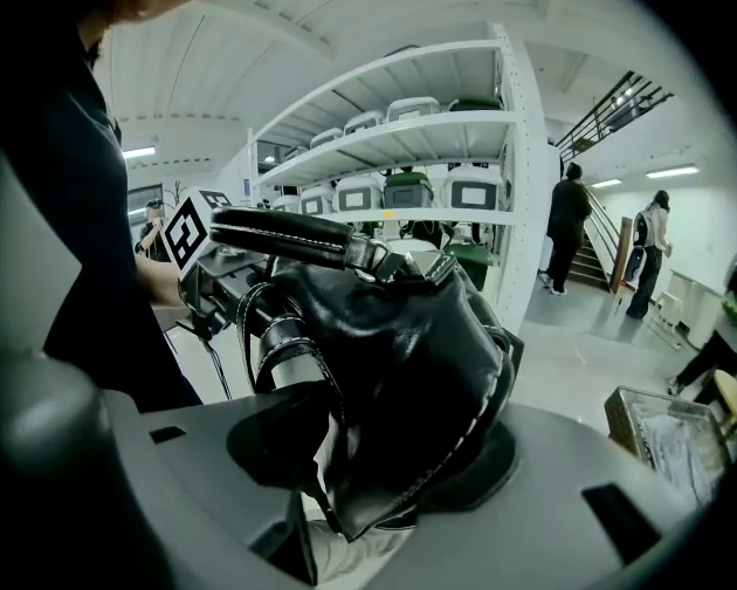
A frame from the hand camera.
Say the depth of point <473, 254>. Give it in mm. 872
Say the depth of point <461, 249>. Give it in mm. 903
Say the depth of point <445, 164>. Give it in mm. 1078
